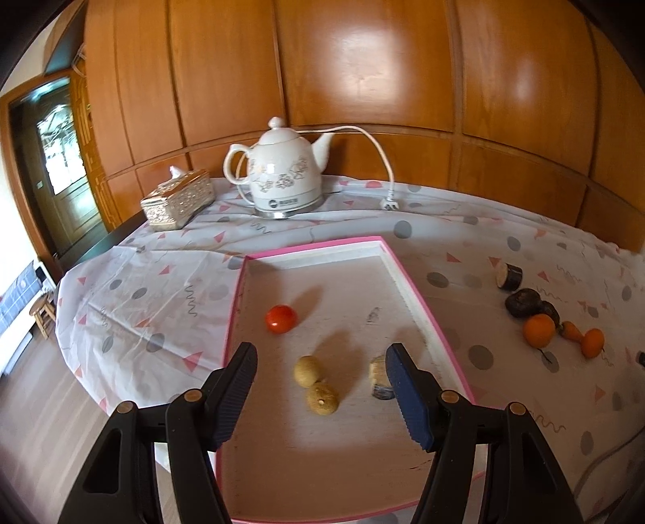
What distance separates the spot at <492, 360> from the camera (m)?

0.19 metres

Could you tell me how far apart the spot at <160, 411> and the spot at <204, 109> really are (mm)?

754 millimetres

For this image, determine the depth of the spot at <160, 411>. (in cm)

6 centimetres

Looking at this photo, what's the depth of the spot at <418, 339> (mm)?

224 millimetres

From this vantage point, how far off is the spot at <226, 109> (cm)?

51 centimetres

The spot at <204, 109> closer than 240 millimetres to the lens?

no

